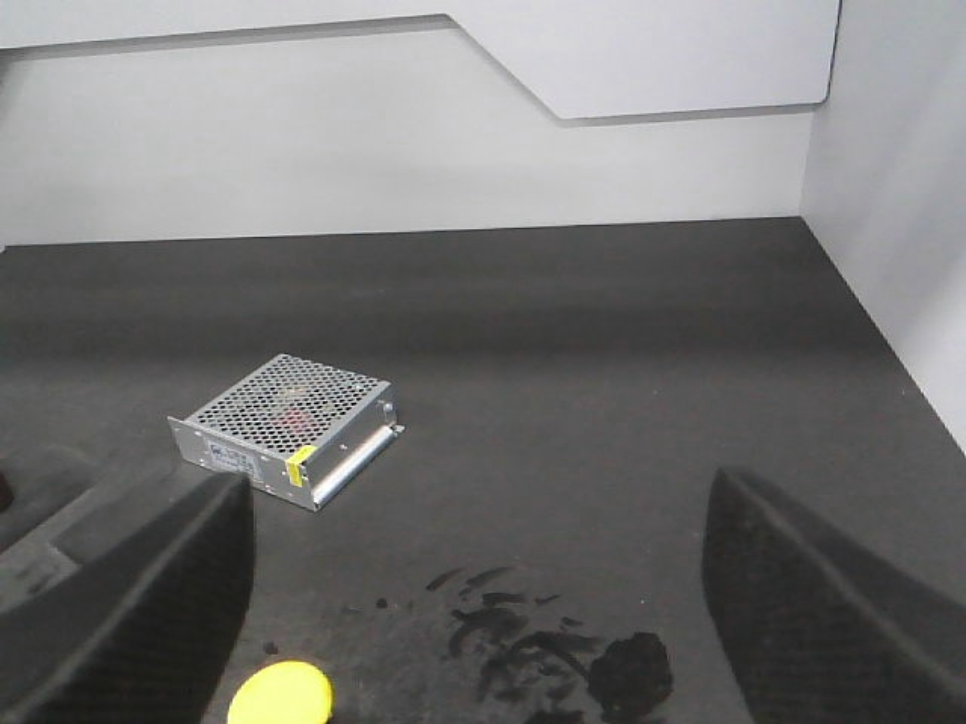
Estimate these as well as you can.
the perforated power supply left/right from fingers	116 millimetres left
measured depth of the perforated power supply	508 millimetres
